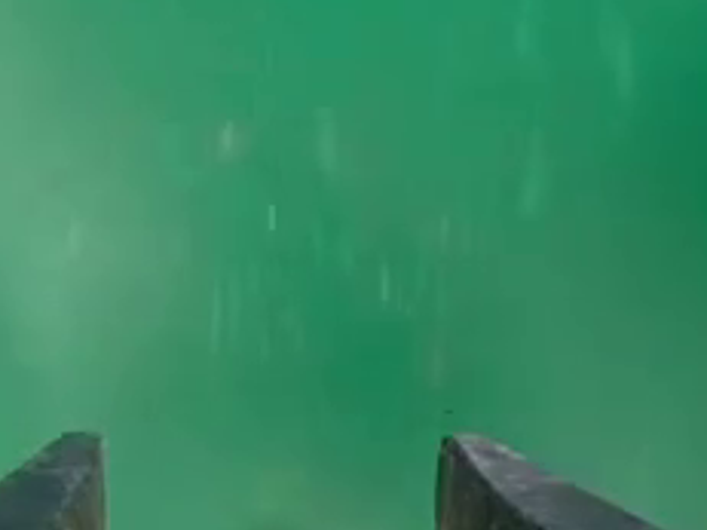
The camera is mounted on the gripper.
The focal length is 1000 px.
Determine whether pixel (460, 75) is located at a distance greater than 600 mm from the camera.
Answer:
nope
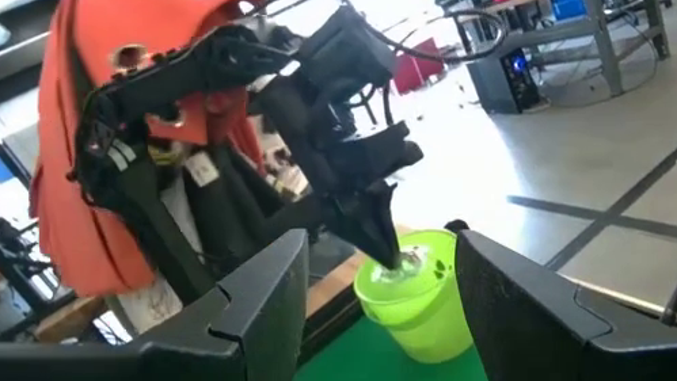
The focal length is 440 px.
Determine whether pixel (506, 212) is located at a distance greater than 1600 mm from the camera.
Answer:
yep
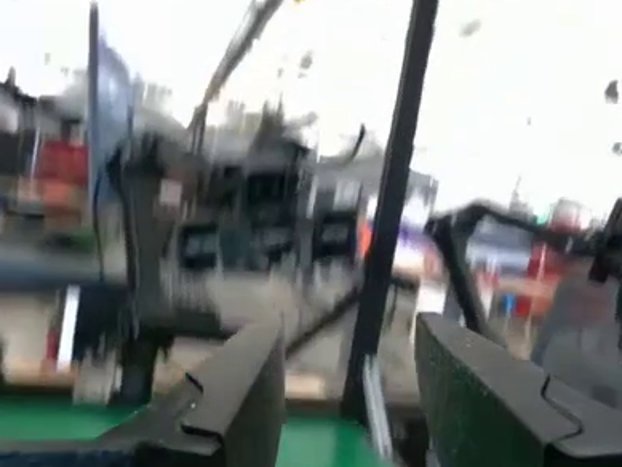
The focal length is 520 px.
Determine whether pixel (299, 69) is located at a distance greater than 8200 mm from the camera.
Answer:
nope
